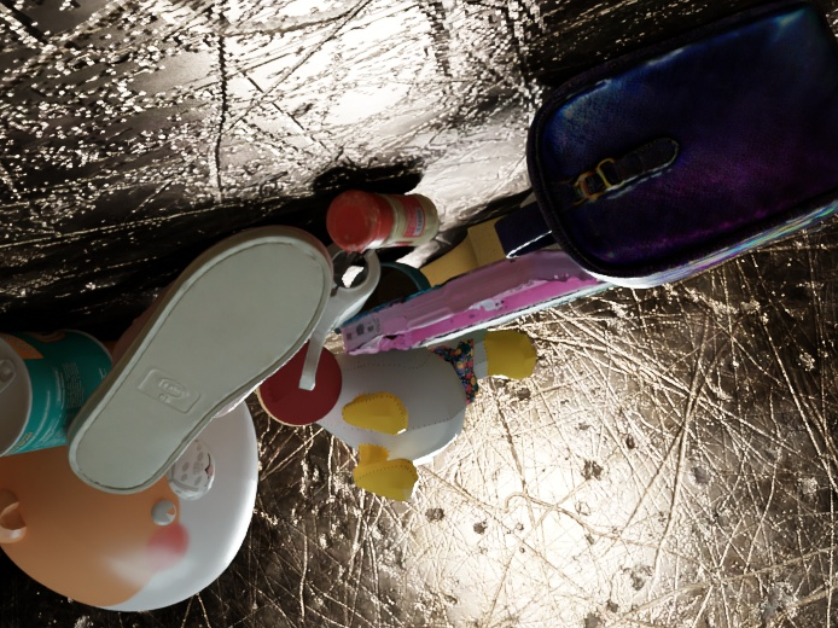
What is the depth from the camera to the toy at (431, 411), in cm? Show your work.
Edge pixels: (521, 331), (363, 489)
Actual size across the line of sight ≈ 24.3 cm
Size in the image = √((521 − 363)² + (489 − 331)²) = 223 px
Focal length ≈ 1110 px
Depth = focal length × actual size ÷ size in the image = 1110 × 24.3 ÷ 223 = 121.0 cm
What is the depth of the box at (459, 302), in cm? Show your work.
Edge pixels: (343, 344), (578, 266)
Actual size across the line of sight ≈ 20.8 cm
Size in the image = √((578 − 343)² + (344 − 266)²) = 248 px
Depth = focal length × actual size ÷ size in the image = 1110 × 20.8 ÷ 248 = 93.1 cm
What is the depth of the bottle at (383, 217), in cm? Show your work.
Edge pixels: (325, 221), (440, 221)
Actual size across the line of sight ≈ 8.2 cm
Size in the image = 440 − 325 = 115 px
Depth = focal length × actual size ÷ size in the image = 1110 × 8.2 ÷ 115 = 79.1 cm
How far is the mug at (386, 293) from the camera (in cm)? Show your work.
Edge pixels: (344, 324), (431, 285)
Actual size across the line of sight ≈ 10.0 cm
Size in the image = √((431 − 344)² + (324 − 285)²) = 95 px
Depth = focal length × actual size ÷ size in the image = 1110 × 10.0 ÷ 95 = 116.8 cm
